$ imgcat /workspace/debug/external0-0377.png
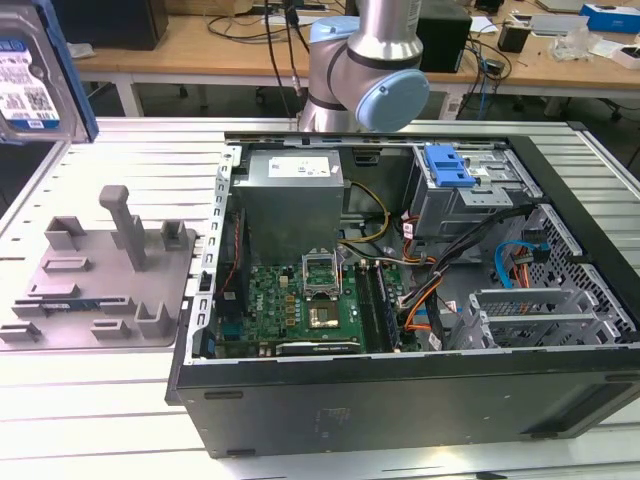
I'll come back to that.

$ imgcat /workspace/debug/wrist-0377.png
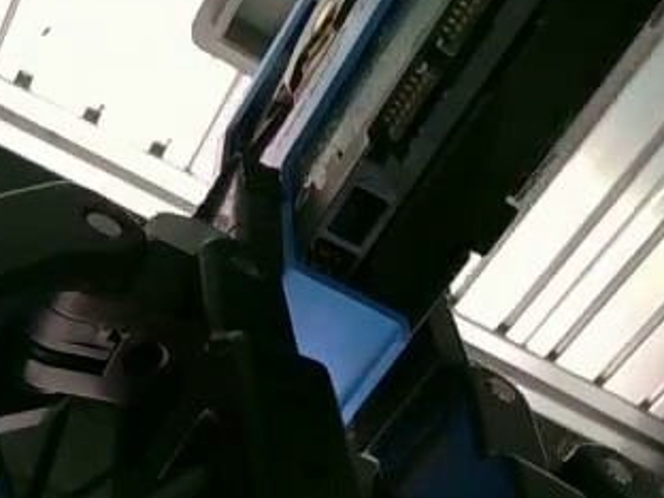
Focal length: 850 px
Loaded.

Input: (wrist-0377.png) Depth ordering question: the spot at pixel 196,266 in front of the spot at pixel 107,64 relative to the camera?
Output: Yep
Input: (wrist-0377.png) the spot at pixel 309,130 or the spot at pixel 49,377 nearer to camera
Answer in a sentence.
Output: Between the spot at pixel 309,130 and the spot at pixel 49,377, the one closer to the camera is the spot at pixel 49,377.
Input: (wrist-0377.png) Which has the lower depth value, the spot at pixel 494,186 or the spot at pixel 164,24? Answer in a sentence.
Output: Weighing the spot at pixel 494,186 against the spot at pixel 164,24 for camera distance, the nearer is the spot at pixel 494,186.
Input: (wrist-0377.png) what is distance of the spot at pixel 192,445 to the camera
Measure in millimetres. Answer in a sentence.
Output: Judging by eye, the spot at pixel 192,445 is 90 mm from the camera.
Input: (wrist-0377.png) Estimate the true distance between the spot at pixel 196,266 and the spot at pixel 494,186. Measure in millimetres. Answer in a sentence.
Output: The distance of the spot at pixel 196,266 from the spot at pixel 494,186 is about 43 mm.
